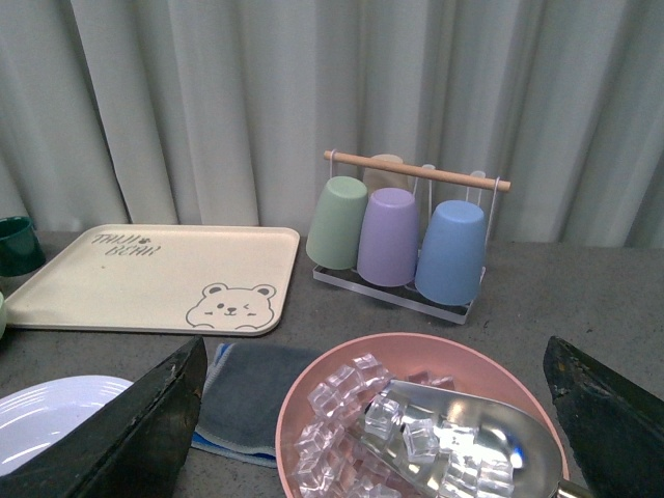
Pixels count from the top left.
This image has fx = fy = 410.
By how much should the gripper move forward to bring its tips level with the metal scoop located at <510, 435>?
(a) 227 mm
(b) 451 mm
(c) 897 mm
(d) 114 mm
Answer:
d
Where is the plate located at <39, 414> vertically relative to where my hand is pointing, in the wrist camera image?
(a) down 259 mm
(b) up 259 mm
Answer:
a
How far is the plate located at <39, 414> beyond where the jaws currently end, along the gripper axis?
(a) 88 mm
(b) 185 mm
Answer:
b
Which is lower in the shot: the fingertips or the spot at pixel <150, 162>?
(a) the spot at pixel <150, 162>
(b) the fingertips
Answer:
b
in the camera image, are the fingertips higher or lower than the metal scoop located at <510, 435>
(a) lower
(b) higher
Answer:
b
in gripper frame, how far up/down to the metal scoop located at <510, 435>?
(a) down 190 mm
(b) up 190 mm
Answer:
a
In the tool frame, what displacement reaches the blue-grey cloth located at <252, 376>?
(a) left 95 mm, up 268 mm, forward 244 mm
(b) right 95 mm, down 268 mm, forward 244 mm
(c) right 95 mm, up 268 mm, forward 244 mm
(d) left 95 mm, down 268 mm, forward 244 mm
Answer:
d
